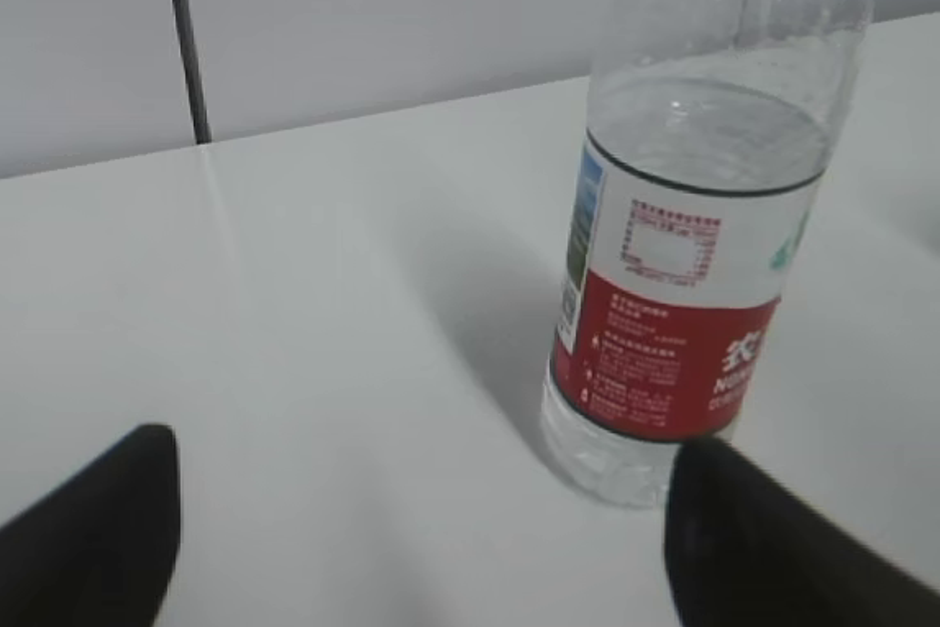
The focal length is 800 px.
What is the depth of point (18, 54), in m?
0.42
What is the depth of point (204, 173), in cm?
44.4
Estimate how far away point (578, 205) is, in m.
0.23
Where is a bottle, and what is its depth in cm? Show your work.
Position in the image: (724, 66)
Endpoints: (583, 155), (809, 213)
Size in pixels = √((809 - 583)² + (213 - 155)²) = 233 px
Real size ≈ 5.8 cm
Depth = focal length · real size / size in pixels = 800 · 5.8 / 233 = 19.9 cm
